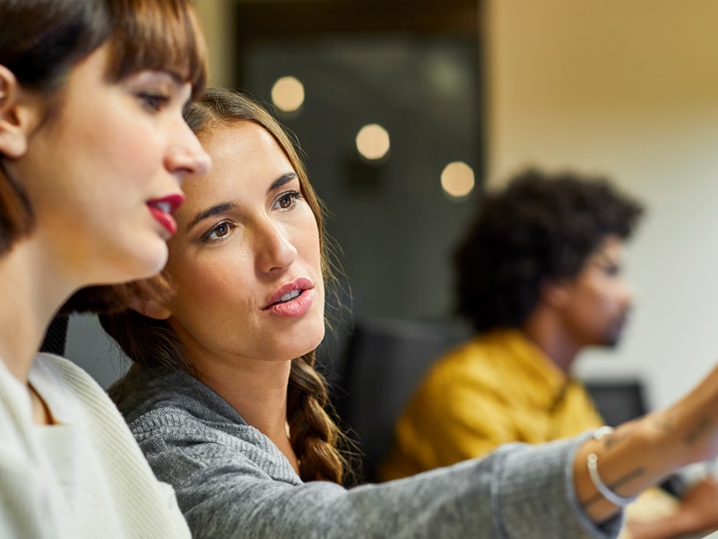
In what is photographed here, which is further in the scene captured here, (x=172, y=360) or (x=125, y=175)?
(x=172, y=360)

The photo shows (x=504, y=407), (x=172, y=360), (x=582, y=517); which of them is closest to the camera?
(x=582, y=517)

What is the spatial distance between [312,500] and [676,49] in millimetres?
3299

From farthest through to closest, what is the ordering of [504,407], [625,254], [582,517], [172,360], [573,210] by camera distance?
[625,254] > [573,210] > [504,407] > [172,360] > [582,517]

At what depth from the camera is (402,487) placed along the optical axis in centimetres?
65

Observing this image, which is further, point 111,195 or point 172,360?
point 172,360

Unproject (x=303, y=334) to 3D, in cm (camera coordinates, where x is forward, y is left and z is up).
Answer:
(86, 5, -5)

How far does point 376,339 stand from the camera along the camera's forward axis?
2.28m

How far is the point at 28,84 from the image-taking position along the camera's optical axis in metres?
0.64

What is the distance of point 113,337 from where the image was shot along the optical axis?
3.12 feet

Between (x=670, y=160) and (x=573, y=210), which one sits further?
(x=670, y=160)

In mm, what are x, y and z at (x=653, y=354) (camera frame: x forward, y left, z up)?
(3588, -1003, -290)

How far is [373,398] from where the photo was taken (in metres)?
2.26

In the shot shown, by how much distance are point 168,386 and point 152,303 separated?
9 cm

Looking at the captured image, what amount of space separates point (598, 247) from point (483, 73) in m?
1.44

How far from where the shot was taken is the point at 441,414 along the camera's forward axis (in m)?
2.08

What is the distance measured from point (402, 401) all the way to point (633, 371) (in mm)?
1529

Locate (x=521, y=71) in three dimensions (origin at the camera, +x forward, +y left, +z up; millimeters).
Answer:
(3757, -579, 706)

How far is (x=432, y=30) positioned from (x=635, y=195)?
3.32 feet

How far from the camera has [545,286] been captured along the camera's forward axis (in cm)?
255

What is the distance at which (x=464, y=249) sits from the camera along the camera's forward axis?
2.71 meters

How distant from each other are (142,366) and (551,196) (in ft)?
6.31

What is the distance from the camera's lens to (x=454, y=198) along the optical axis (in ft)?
13.0
